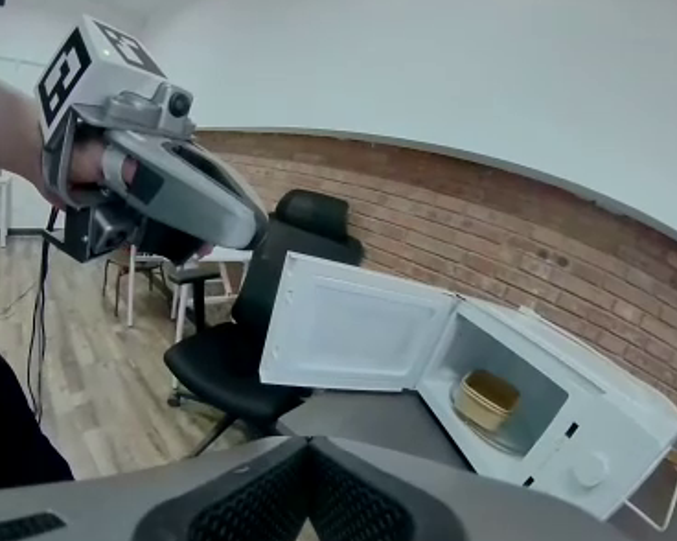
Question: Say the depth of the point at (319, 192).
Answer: About 131.6 cm.

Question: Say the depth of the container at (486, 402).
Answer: About 44.6 cm.

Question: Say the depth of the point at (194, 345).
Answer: About 97.0 cm.

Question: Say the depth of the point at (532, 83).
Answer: About 73.6 cm.

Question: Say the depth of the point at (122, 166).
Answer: About 12.4 cm.

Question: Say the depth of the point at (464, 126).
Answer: About 86.3 cm.

